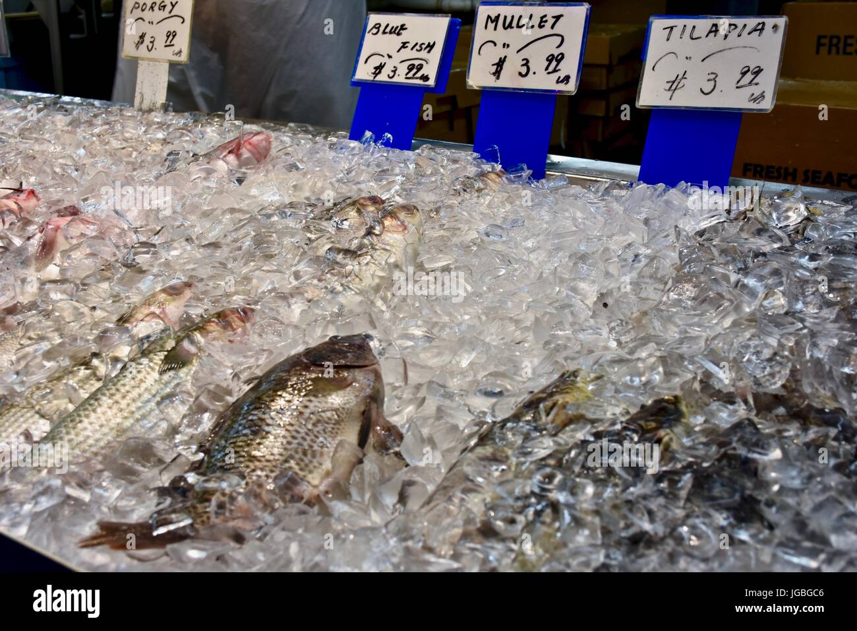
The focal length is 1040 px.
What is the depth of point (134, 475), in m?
0.801
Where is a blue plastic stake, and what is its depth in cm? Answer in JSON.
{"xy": [399, 100], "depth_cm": 128.4}
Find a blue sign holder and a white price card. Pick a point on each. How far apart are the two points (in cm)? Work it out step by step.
Blue sign holder: at (689, 142), depth ≈ 109.9 cm
White price card: at (712, 62), depth ≈ 105.8 cm
Difference in the image plane ≈ 7.7 cm
Depth difference = 109.9 - 105.8 = 4.1 cm
Distance = sqrt(difference in the image plane^2 + depth difference^2) = sqrt(7.7^2 + 4.1^2) = 8.7 cm
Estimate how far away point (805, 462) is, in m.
0.728
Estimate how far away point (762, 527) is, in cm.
69.9
